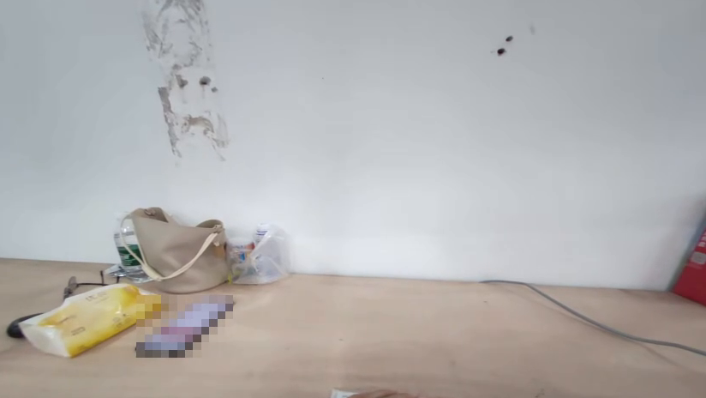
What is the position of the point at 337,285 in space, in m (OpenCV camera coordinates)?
(-0.036, 0.266, 0.591)

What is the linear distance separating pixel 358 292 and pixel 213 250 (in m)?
0.375

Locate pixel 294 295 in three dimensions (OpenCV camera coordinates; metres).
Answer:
(-0.124, 0.270, 0.529)

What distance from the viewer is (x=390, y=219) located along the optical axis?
0.889m

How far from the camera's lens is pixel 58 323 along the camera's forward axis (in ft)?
1.096

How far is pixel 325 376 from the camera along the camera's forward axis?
11.87 inches

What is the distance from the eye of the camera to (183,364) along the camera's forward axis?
0.316 metres

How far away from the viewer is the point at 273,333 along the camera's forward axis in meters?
0.390

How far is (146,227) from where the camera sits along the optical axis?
506mm

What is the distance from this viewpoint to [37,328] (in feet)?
1.086

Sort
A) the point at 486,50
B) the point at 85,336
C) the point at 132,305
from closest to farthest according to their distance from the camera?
the point at 85,336 < the point at 132,305 < the point at 486,50

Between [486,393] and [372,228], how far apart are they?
0.619 m

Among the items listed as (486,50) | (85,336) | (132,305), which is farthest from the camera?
(486,50)

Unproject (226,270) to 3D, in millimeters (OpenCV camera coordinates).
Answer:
(-294, 221, 584)

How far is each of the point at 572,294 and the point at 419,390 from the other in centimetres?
45.8

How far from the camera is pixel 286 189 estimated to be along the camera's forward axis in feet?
2.942

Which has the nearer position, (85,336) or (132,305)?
(85,336)

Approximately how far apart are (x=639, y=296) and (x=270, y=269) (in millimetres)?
762

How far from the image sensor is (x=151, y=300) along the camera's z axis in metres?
0.452

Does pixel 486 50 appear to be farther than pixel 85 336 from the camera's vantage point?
Yes

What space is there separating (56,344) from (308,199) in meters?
0.689

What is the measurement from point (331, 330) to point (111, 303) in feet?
1.222
